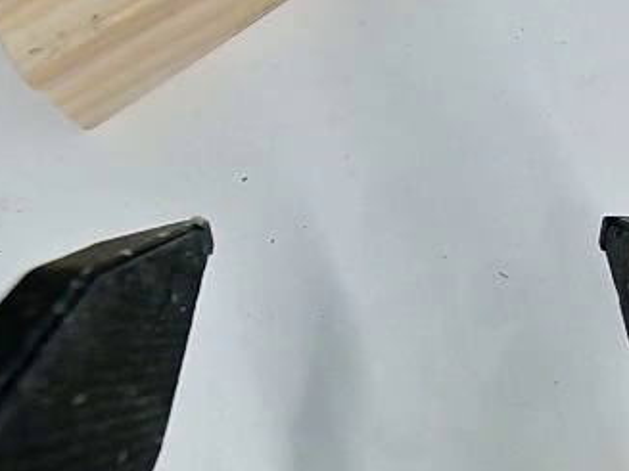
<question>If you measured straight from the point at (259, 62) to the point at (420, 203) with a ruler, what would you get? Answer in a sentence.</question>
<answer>The actual distance between the point at (259, 62) and the point at (420, 203) is close to 0.063 m.</answer>
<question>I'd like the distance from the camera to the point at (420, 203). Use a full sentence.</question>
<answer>The camera's distance to the point at (420, 203) comes out to 0.147 m.</answer>
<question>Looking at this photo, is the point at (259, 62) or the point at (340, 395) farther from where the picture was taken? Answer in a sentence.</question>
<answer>Of the point at (259, 62) and the point at (340, 395), the more remote from the camera is the point at (259, 62).</answer>
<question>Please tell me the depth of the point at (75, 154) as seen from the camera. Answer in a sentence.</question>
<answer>Looking through the camera, the point at (75, 154) is about 0.172 m away.</answer>
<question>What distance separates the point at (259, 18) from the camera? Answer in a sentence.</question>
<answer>In camera coordinates, the point at (259, 18) has a depth of 0.172 m.</answer>
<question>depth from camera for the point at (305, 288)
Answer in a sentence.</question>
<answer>From where the picture was taken, the point at (305, 288) is about 0.147 m away.</answer>
